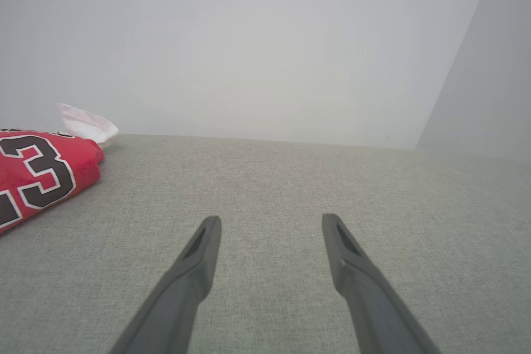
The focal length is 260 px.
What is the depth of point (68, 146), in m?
0.257
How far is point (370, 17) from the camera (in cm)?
56.8
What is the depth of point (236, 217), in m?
0.260
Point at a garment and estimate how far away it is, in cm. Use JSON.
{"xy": [22, 173], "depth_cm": 21.6}
